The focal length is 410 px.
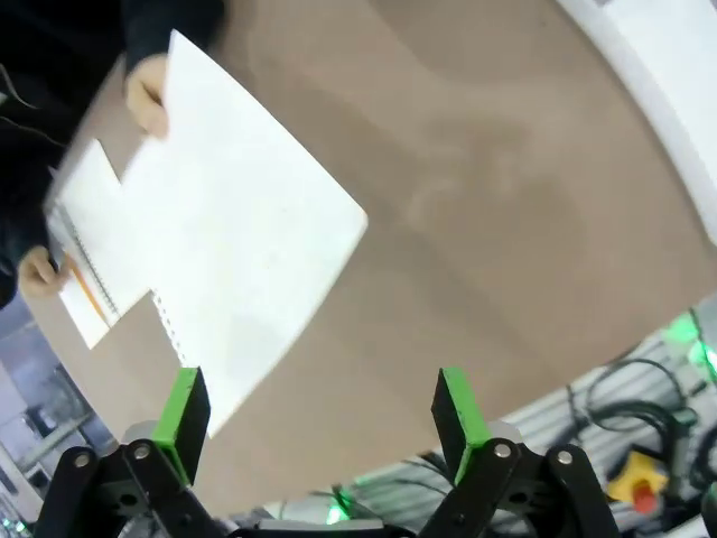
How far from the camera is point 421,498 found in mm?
643

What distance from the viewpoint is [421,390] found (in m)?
0.411

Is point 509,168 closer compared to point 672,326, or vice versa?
point 509,168

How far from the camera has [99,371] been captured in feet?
1.944

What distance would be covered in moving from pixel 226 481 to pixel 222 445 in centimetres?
8.6

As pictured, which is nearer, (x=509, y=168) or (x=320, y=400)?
(x=509, y=168)

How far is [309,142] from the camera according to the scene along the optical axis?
36.1cm

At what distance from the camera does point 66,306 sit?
565 millimetres

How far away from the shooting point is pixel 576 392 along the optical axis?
0.504m

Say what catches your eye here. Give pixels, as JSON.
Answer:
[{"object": "paper", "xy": [241, 258]}]

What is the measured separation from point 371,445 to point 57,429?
212.9 centimetres

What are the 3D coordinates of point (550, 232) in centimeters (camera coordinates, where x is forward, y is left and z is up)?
(32.4, -16.5, 4.0)

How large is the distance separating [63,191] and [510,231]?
1.957ft

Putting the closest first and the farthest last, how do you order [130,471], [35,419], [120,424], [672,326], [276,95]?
1. [130,471]
2. [276,95]
3. [672,326]
4. [120,424]
5. [35,419]

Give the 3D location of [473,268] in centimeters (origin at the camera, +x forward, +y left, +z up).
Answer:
(35.5, -10.2, 1.0)

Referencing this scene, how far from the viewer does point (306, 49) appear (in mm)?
331

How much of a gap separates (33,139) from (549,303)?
76.2 cm

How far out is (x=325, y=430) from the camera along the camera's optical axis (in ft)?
1.539
